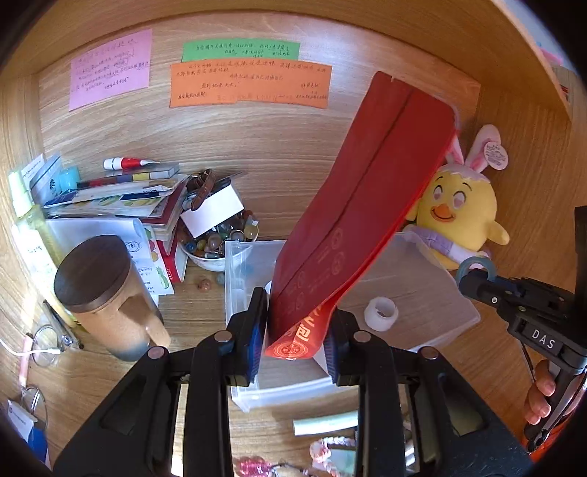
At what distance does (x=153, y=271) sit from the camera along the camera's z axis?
0.22 m

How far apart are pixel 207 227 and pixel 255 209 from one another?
103 mm

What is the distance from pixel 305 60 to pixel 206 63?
0.12 meters

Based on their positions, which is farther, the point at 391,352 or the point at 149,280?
the point at 149,280

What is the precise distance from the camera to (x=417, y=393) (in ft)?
0.17

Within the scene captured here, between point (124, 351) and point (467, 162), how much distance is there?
0.55 meters

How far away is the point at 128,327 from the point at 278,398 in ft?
0.46

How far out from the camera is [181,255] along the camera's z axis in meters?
0.27

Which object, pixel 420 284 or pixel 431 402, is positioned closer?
pixel 431 402

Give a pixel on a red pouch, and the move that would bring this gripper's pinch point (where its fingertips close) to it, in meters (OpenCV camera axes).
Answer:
(359, 205), offset (0.021, -0.044, -0.063)

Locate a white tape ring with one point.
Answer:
[381, 313]

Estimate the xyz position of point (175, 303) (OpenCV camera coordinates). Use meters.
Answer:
(-0.149, 0.085, 0.248)

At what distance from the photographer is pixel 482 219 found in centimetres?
25.2

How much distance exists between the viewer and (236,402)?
0.12 metres

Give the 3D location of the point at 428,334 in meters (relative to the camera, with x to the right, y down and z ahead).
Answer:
(0.177, 0.128, 0.235)

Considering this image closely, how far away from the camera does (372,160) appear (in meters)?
0.07

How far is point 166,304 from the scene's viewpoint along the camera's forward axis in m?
0.24

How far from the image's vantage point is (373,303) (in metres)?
0.24

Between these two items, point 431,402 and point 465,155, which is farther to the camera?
point 465,155
